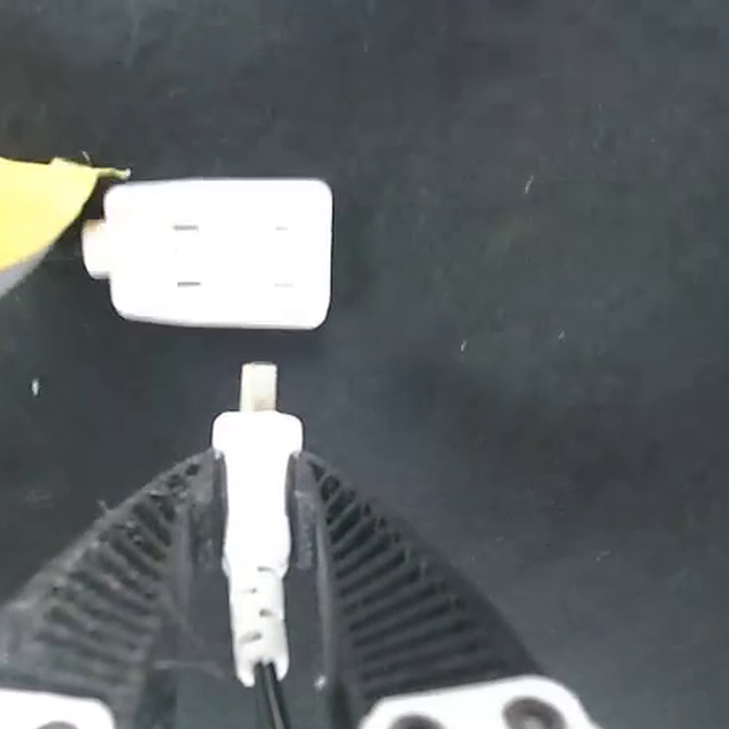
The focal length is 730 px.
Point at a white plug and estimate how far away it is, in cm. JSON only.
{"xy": [258, 439], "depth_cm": 13.3}
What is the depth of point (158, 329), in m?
0.18
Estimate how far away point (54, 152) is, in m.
0.17
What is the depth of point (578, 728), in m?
0.07
